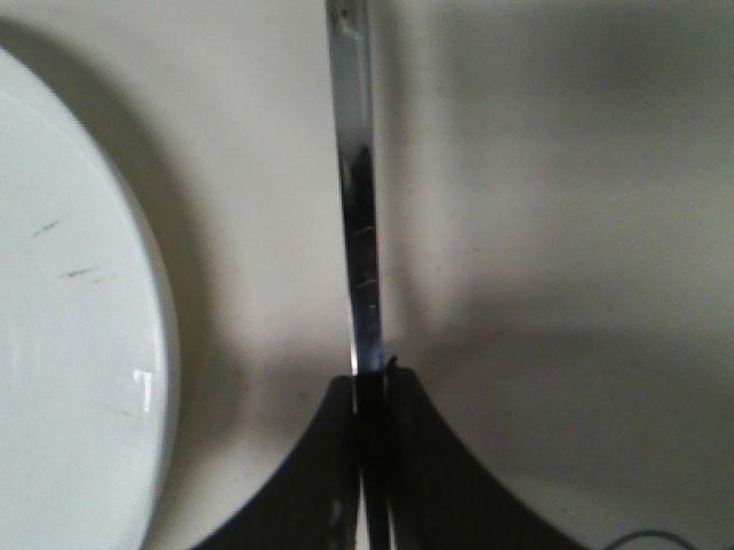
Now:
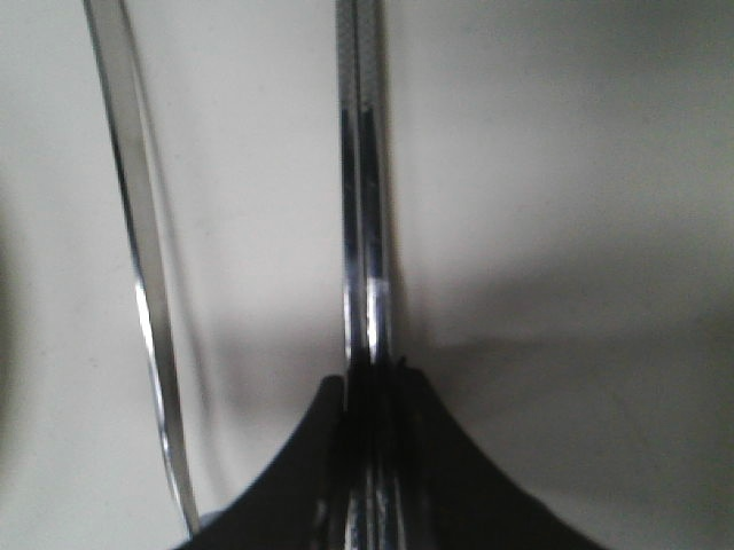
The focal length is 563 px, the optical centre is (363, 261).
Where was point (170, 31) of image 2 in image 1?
[416, 71]
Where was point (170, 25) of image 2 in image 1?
[416, 66]
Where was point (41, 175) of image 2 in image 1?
[265, 207]
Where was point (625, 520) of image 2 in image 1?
out of view
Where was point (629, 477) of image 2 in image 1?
out of view
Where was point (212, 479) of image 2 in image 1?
hidden
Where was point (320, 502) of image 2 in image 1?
on the gripper
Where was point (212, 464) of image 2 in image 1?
hidden
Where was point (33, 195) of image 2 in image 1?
[255, 226]
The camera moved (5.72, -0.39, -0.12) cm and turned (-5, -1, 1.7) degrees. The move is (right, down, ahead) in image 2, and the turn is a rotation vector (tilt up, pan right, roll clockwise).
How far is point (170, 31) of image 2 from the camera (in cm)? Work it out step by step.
Same point in image 1: (416, 71)
Lens distortion: small
Without the rotation = (416, 71) rotated by (5, 1, -1.7) degrees = (421, 12)
Parallax in x = 421 − 170 = 251 px
Pixels from centre = 421 − 363 = 58 px
Depth = (focal length × move right − pixels from centre × move ahead) / parallax = (563 × 5.72 − 58 × (-0.12)) / 251 = (3220.36 − (-6.96)) / 251 = 3227.32 / 251 = 12.9 cm
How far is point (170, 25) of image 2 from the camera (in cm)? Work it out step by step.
Same point in image 1: (416, 66)
Lens distortion: small
Without the rotation = (416, 66) rotated by (5, 1, -1.7) degrees = (421, 7)
Parallax in x = 421 − 170 = 251 px
Pixels from centre = 421 − 363 = 58 px
Depth = (focal length × move right − pixels from centre × move ahead) / parallax = (563 × 5.72 − 58 × (-0.12)) / 251 = (3220.36 − (-6.96)) / 251 = 3227.32 / 251 = 12.9 cm
